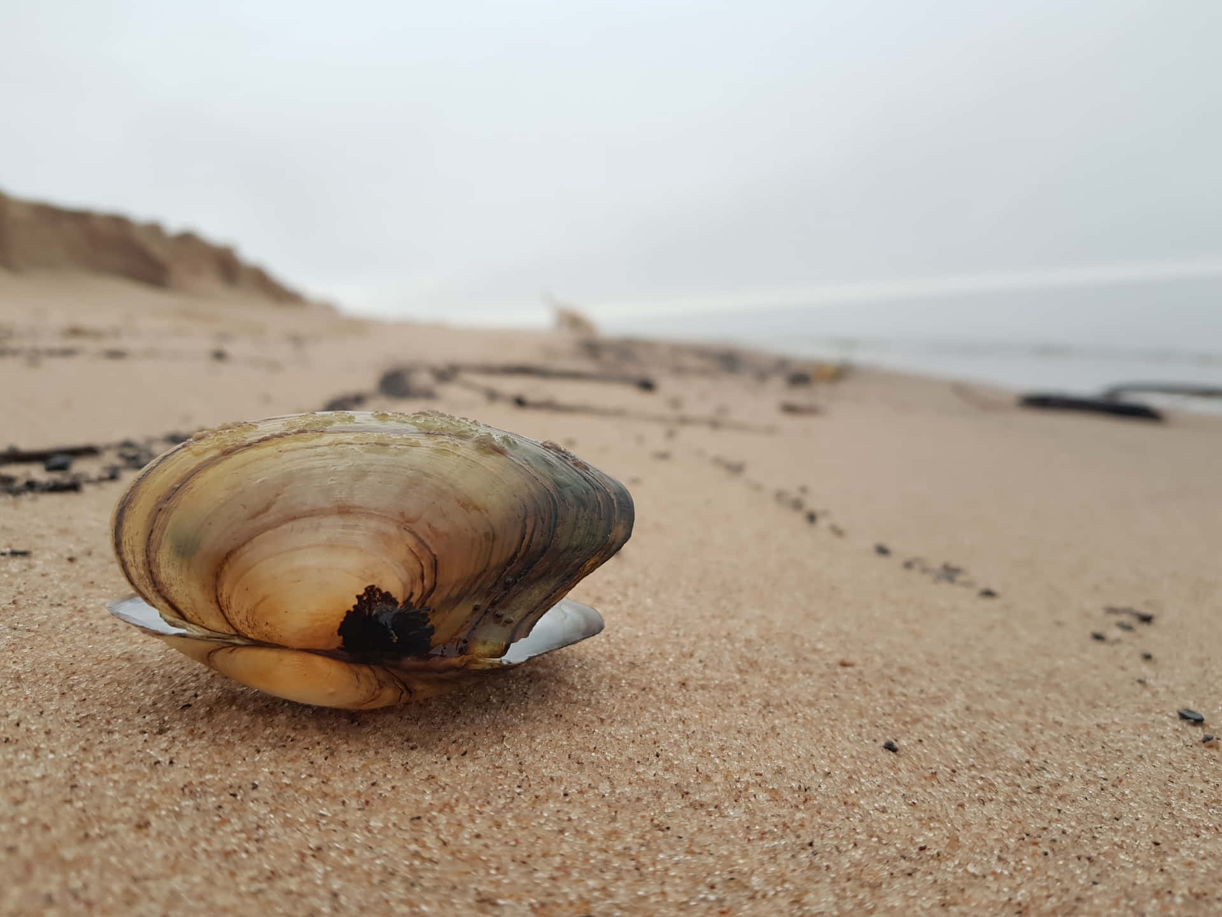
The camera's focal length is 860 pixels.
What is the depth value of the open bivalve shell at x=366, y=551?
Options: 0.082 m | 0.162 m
0.162 m

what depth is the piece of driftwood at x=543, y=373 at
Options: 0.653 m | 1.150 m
0.653 m

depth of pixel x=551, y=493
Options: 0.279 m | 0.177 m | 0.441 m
0.177 m

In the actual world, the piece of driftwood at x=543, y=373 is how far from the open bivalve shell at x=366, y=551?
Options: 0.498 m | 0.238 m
0.498 m

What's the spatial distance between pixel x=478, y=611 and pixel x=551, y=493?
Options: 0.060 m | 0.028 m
0.028 m

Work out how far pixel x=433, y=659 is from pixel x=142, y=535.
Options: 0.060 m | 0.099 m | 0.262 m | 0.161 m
0.060 m

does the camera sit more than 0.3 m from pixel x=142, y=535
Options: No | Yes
No

